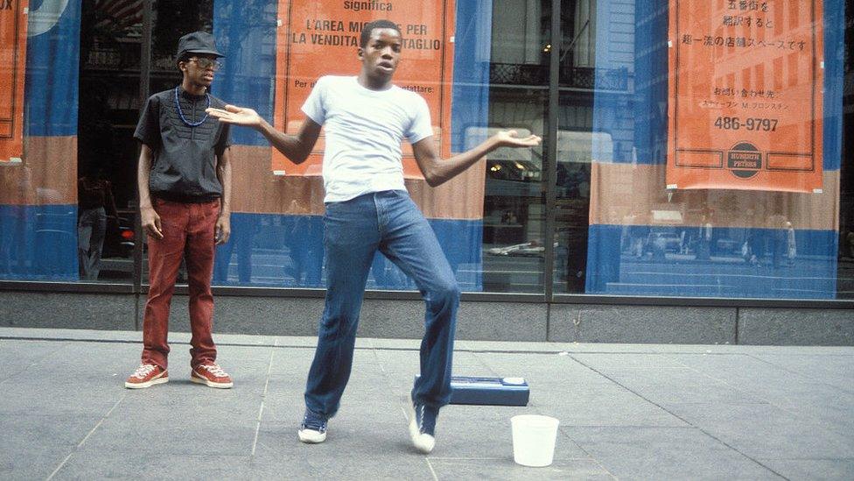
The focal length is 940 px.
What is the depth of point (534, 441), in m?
4.11
